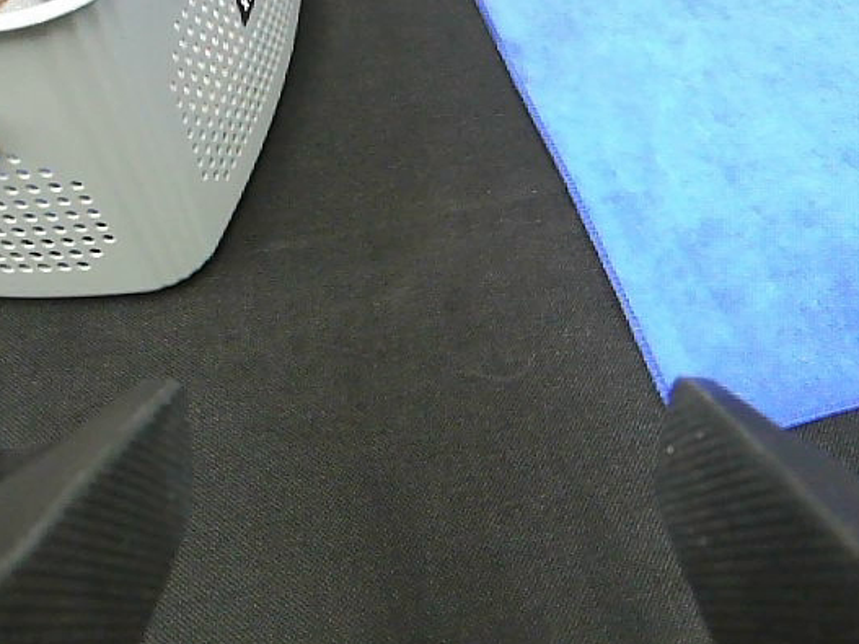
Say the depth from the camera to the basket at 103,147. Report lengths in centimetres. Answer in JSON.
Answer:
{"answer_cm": 36.2}
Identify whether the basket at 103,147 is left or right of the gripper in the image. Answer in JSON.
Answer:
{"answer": "left"}
